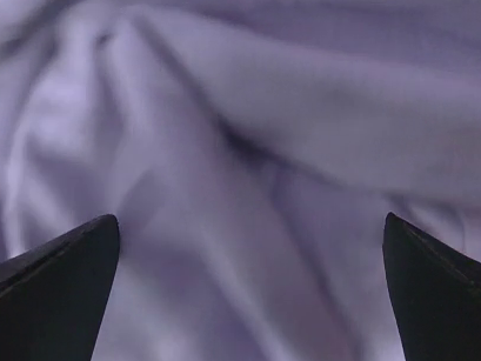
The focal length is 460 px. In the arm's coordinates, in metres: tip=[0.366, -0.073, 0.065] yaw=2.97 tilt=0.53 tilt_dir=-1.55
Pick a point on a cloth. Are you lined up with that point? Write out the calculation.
Cloth: pixel (345, 5)
Going straight down, the gripper lands at: (249, 225)
Gap right in the image ≈ 0.027 m
Gap up in the image ≈ 0.068 m
Image right, in the arm's axes = (cos(yaw), sin(yaw)) = (cos(2.97), sin(2.97)) = (-0.985, 0.171)
Image up, in the arm's axes = (-sin(yaw), cos(yaw)) = (-0.171, -0.985)
Move = gap right * image right + gap up * image up = 0.027 * (-0.985, 0.171) + 0.068 * (-0.171, -0.985) = (-0.038, -0.062) m
Goal = tip + move = (0.366, -0.073) + (-0.038, -0.062) = (0.328, -0.135) m
Distance to move = sqrt((-0.038)^2 + (-0.062)^2) = 0.073 m
Lined up (within 0.02 m)? 0.073 >= 0.02, so no
